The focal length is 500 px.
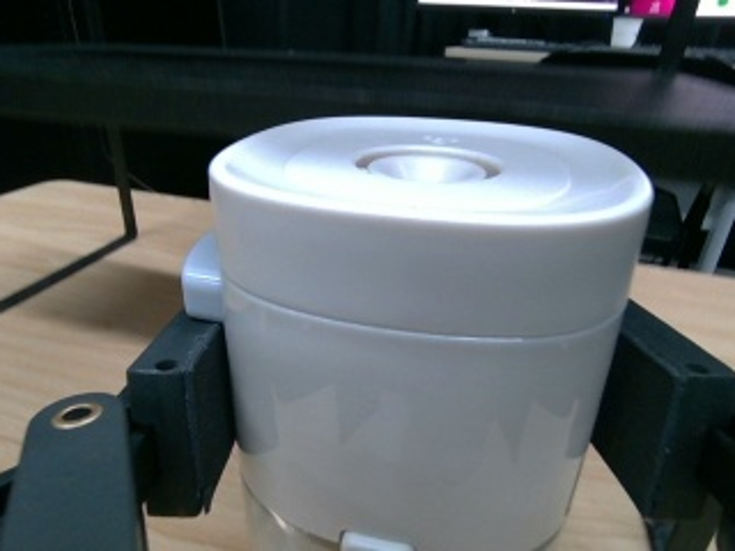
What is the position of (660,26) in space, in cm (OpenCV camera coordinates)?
(80.6, -68.7, 137.2)

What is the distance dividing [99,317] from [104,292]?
0.113ft

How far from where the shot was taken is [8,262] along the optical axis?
0.39 m

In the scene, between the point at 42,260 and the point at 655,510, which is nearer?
the point at 655,510

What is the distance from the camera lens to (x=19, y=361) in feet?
0.94

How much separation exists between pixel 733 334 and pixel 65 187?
2.141 feet

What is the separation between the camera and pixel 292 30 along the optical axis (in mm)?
1582

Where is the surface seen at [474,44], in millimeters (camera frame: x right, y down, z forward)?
(300, -650, 1403)

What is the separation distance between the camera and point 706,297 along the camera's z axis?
1.303ft

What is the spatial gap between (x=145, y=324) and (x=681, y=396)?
0.32 metres

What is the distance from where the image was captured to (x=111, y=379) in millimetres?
276

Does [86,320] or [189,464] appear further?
[86,320]

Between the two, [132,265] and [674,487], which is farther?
[132,265]

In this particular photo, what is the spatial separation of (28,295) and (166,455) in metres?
0.35

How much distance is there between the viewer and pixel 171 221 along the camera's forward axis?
0.48 meters

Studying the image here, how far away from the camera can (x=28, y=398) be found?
0.26m

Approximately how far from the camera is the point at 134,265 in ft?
1.31
